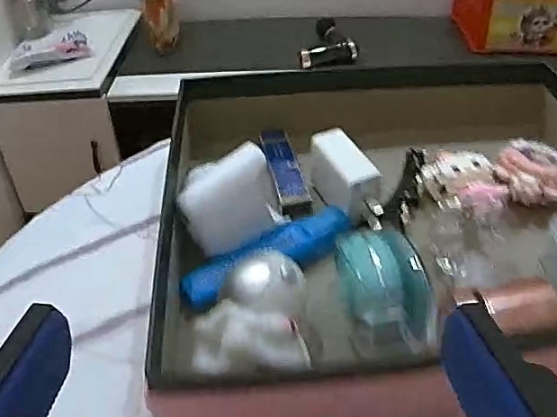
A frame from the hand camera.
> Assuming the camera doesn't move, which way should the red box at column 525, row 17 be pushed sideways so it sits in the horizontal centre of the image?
left
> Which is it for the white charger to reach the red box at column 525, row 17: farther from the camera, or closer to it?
farther
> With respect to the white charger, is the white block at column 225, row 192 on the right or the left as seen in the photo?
left
